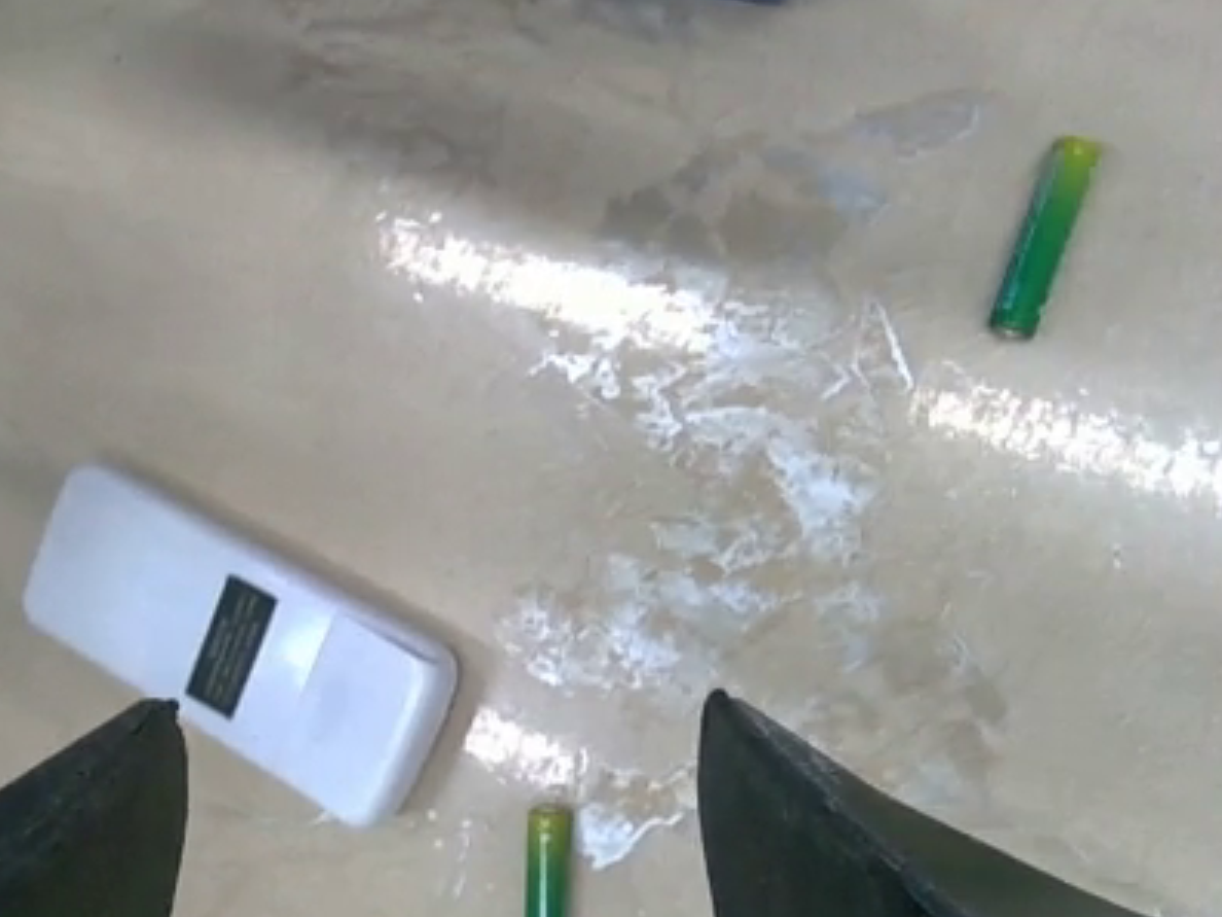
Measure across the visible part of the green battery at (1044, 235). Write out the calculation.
Actual span ≈ 4.4 cm
Endpoints: (1007, 338), (1079, 141)
Span in pixels = √((1079 − 1007)² + (338 − 141)²) = 210 px
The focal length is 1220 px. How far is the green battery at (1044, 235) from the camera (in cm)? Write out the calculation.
Depth = focal length × actual span / span in pixels = 1220 × 4.4 / 210 = 25.6 cm
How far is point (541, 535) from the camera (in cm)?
31.8
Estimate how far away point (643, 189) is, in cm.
30.7
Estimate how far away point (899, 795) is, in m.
0.284
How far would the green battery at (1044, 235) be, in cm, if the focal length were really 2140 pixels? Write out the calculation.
Depth = focal length × actual span / span in pixels = 2140 × 4.4 / 210 = 44.8 cm
